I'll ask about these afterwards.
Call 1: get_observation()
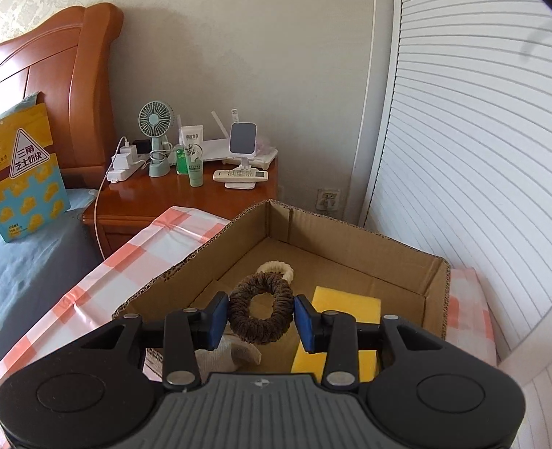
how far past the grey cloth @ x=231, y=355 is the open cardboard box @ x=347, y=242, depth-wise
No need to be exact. Seen from the camera, the open cardboard box @ x=347, y=242 lies further off than the grey cloth @ x=231, y=355 by about 130 mm.
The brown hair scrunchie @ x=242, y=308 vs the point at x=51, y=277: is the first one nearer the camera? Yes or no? yes
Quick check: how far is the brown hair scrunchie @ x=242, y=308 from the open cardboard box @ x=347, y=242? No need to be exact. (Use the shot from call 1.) As the crow flies, the brown hair scrunchie @ x=242, y=308 to the open cardboard box @ x=347, y=242 is 231 mm.
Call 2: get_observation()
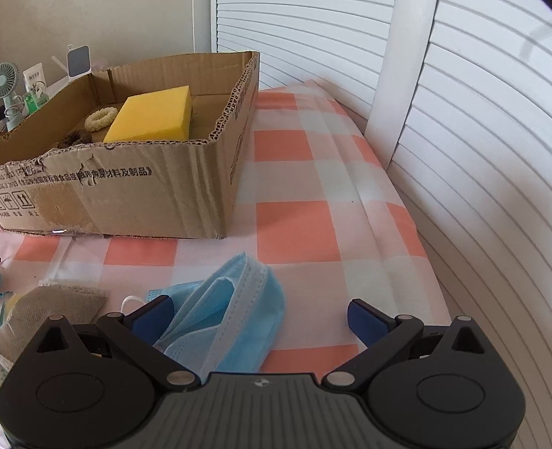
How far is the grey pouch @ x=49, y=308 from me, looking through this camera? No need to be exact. Judging by eye, the grey pouch @ x=49, y=308 is 112 mm from the camera.
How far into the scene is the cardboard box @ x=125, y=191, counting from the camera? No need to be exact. The cardboard box @ x=125, y=191 is at a depth of 141 mm.
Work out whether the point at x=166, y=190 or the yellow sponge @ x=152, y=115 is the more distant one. When the point at x=166, y=190 and the yellow sponge @ x=152, y=115 are compared by camera distance, the farther is the yellow sponge @ x=152, y=115.
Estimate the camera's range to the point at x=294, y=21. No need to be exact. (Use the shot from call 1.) Looking through the camera, the point at x=294, y=21 is about 651 mm away.
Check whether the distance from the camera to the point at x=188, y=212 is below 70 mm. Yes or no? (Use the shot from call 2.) no
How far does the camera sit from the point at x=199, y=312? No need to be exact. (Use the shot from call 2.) In camera coordinates, the point at x=199, y=312 has a depth of 114 mm.
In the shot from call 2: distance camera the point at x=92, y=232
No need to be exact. Relative to the camera, the point at x=92, y=232 sits at a depth of 171 mm.
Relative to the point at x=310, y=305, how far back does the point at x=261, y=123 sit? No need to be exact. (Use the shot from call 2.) Depth-wise, the point at x=261, y=123 exceeds the point at x=310, y=305 by 139 mm.
